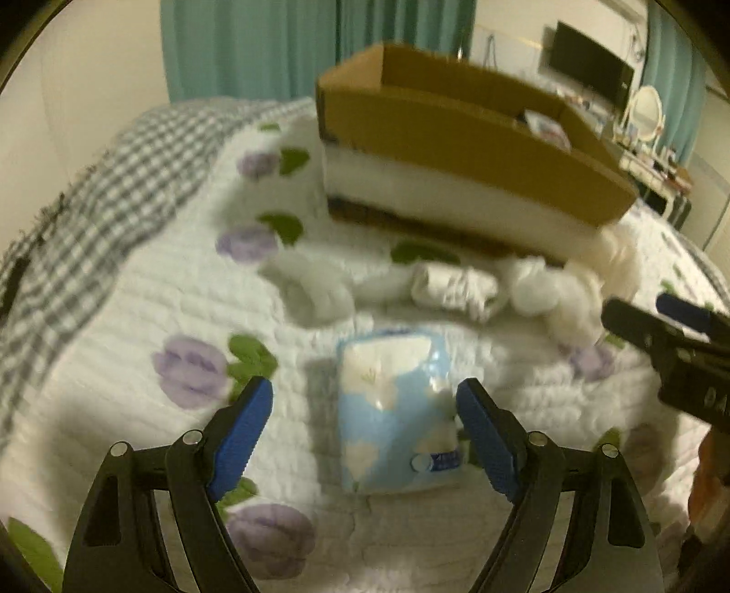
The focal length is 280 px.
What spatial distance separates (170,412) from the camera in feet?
0.360

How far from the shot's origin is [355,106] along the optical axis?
123 millimetres

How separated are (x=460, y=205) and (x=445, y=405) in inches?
4.78

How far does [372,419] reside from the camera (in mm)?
111

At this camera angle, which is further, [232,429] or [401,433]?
[401,433]

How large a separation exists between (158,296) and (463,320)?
19.2cm

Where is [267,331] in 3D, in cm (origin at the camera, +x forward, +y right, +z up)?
(15.4, -5.4, -1.4)

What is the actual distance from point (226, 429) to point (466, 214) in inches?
6.90

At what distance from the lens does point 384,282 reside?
162 millimetres

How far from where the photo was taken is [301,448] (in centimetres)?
12.1

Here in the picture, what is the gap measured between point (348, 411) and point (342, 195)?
0.142 m

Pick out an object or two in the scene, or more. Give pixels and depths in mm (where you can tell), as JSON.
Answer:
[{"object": "light-blue tissue pack", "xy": [395, 411], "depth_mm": 112}, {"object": "checked blanket", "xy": [110, 183]}]

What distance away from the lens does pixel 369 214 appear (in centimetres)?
19.6

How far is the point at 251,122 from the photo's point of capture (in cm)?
26.5

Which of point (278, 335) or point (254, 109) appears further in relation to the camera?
point (254, 109)

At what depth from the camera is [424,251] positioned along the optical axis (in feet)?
0.662

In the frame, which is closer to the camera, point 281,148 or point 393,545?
point 393,545

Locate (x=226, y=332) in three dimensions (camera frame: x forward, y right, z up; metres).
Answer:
(0.148, -0.077, -0.015)
